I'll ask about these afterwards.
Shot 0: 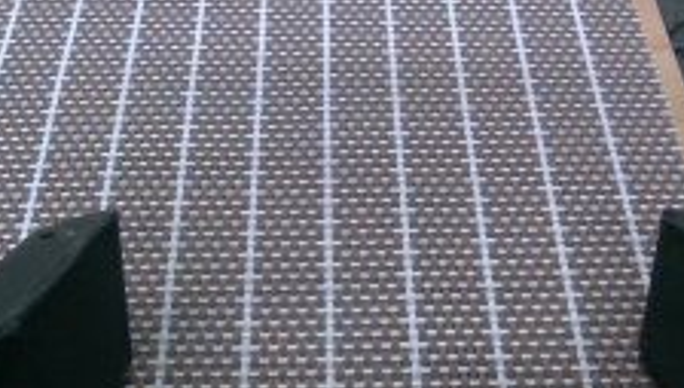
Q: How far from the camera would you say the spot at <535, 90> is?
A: It's 126 mm away.
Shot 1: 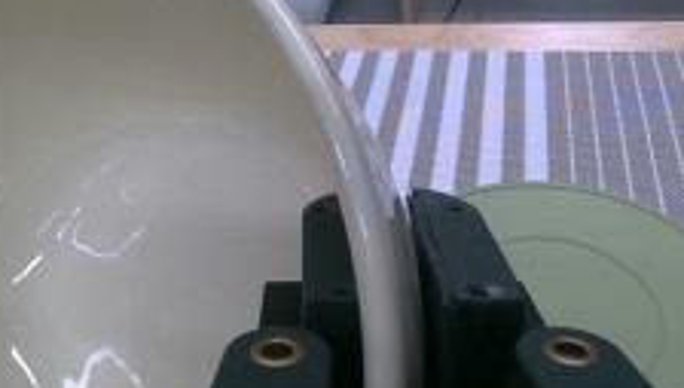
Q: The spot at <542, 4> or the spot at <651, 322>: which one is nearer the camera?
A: Looks like the spot at <651, 322>.
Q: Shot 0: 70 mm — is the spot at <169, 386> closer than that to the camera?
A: Nope.
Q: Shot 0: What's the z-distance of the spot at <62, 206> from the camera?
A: Approximately 113 mm.
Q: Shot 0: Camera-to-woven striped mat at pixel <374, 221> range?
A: That's 112 mm.
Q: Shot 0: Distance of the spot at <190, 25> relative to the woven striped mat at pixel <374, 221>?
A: It comes to 57 mm.
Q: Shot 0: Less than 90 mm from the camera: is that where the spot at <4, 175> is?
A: Nope.
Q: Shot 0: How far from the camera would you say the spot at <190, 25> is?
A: I'd estimate 134 mm.
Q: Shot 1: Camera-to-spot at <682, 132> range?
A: 342 mm from the camera.
